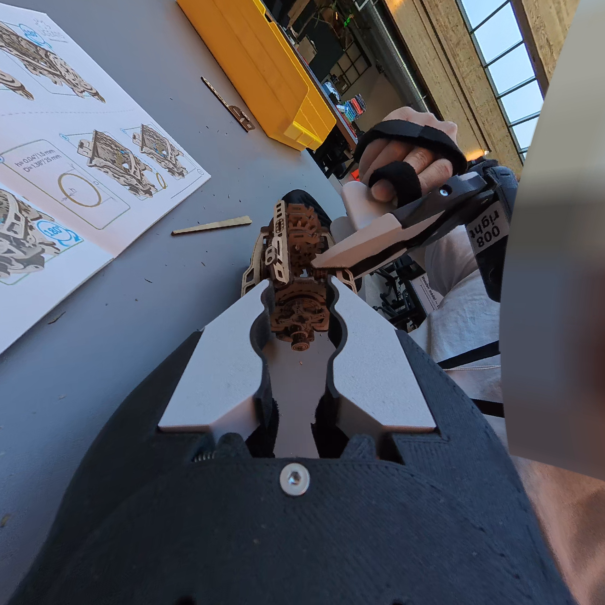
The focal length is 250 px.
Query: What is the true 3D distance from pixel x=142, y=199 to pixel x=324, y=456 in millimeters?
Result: 212 millimetres
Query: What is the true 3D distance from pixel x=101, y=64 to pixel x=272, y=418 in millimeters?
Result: 303 millimetres
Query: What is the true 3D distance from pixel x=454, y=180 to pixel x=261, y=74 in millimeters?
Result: 428 millimetres
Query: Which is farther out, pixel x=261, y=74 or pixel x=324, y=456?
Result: Pixel x=261, y=74
